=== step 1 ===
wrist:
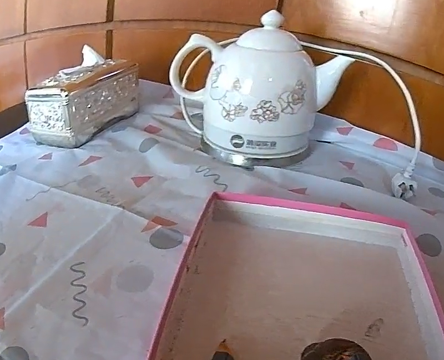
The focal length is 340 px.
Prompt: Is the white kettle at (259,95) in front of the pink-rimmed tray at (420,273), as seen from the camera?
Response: No

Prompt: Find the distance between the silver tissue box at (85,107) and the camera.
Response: 0.477 m

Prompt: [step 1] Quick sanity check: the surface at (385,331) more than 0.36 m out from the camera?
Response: No

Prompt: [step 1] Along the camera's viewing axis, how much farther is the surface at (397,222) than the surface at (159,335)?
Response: 0.108 m

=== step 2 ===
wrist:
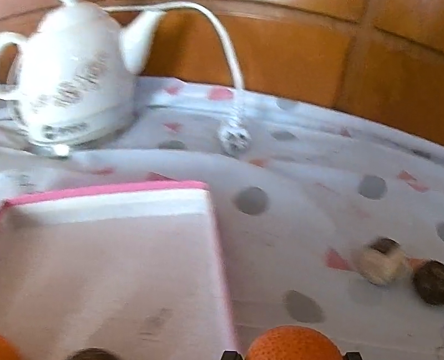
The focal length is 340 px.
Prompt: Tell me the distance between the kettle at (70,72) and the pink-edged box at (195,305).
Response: 0.280 m

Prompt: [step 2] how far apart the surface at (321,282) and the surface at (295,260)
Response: 0.027 m

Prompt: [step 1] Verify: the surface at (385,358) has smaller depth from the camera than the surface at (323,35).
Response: Yes

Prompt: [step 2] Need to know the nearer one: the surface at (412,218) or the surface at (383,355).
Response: The surface at (383,355)

